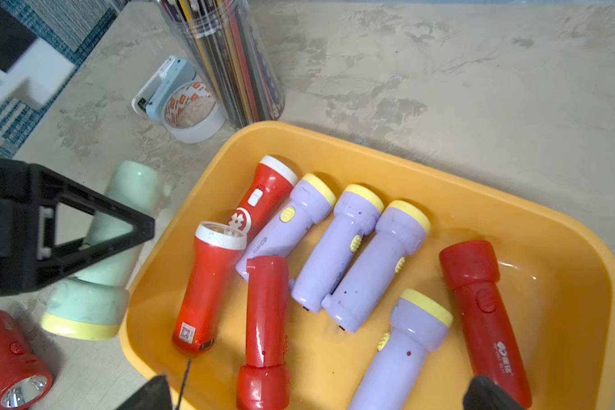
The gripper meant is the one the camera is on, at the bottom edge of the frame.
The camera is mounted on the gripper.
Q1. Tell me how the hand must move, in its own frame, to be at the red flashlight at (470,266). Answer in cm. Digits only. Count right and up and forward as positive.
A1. (+12.9, -6.0, +16.0)

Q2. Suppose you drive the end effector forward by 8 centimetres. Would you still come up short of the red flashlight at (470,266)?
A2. Yes

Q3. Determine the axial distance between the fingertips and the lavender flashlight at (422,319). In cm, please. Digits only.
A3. 12.5

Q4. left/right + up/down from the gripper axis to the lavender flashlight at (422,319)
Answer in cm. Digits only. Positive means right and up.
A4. (+8.1, -8.4)

